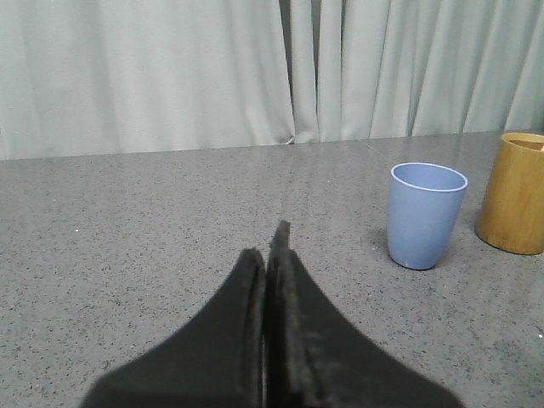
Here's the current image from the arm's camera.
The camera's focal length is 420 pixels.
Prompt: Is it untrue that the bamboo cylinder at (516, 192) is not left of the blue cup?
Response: No.

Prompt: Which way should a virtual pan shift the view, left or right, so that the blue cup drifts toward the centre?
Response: Right.

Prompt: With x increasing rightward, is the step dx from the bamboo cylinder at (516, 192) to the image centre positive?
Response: No.

